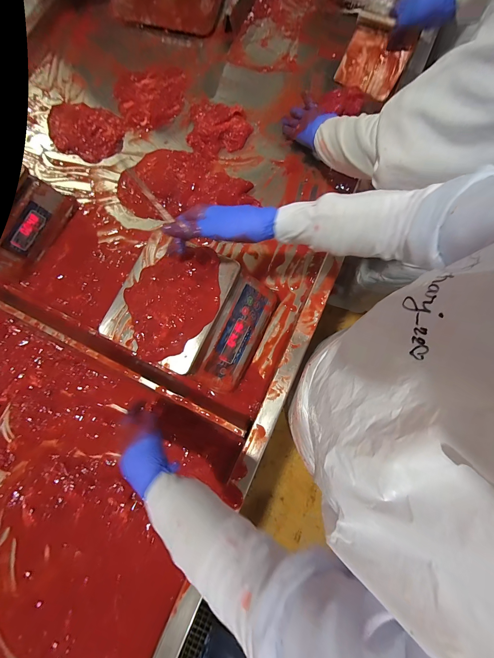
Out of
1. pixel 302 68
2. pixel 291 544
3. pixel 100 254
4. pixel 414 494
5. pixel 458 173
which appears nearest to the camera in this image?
pixel 414 494

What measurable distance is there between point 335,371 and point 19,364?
26.26 inches

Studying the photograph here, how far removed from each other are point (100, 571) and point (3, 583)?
0.194 metres

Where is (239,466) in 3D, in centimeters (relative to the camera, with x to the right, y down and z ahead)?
(-1.4, 25.1, 48.2)

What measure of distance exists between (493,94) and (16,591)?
103.0 centimetres

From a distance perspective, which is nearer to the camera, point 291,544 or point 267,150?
point 267,150

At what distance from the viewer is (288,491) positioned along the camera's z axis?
118.1 cm

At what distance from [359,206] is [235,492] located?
0.507 m

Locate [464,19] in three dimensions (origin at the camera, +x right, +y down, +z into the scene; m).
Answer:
(0.457, -0.652, 0.556)

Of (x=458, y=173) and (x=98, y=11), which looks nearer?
(x=458, y=173)

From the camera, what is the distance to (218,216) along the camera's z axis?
0.360m

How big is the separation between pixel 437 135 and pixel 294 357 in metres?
0.381

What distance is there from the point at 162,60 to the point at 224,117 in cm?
31.9

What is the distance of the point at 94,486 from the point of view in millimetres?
519

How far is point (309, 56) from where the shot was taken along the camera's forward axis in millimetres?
729

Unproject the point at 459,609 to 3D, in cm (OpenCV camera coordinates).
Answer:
(9.2, 12.1, 11.5)

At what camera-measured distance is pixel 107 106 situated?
2.441 feet

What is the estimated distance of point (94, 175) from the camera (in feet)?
2.259

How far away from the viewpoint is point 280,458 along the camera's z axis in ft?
4.079

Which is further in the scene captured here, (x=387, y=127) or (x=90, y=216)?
(x=90, y=216)

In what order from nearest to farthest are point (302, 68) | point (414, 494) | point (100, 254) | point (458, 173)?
point (414, 494) → point (458, 173) → point (100, 254) → point (302, 68)

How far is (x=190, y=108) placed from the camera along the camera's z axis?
0.704 metres

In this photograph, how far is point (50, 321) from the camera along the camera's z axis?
56.1cm
